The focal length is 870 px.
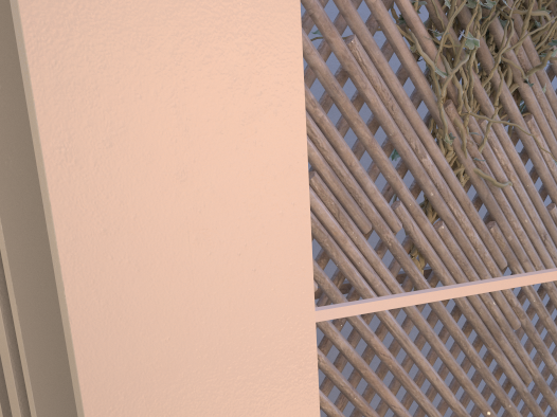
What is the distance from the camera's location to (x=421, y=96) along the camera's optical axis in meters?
2.67

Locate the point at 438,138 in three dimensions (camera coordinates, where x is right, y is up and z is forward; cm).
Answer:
(45, 17, 272)

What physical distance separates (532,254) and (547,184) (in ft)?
0.70

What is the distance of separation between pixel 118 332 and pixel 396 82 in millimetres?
2187

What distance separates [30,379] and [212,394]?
0.11 m

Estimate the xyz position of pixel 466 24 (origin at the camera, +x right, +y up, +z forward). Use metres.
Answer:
(0.51, 0.45, 2.77)

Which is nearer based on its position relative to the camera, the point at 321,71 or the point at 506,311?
the point at 321,71

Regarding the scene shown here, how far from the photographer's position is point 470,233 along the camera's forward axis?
2.80 metres

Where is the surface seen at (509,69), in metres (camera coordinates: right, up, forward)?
(0.66, 0.36, 2.91)

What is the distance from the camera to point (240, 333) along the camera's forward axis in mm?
495

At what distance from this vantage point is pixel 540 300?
3039 millimetres

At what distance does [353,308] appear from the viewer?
2.18ft

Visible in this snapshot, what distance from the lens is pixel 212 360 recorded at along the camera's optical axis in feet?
1.59

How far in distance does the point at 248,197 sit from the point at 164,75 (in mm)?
70

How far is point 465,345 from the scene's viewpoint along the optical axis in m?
2.79

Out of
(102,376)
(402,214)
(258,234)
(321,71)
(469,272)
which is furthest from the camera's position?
(469,272)

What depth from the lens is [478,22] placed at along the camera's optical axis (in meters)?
2.72

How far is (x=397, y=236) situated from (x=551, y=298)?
1.44 metres

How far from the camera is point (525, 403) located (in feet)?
9.97

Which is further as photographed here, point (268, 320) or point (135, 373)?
point (268, 320)

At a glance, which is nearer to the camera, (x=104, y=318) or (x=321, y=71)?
(x=104, y=318)

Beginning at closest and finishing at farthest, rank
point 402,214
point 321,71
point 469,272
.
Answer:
point 321,71
point 402,214
point 469,272

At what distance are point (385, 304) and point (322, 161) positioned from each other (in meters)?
1.73
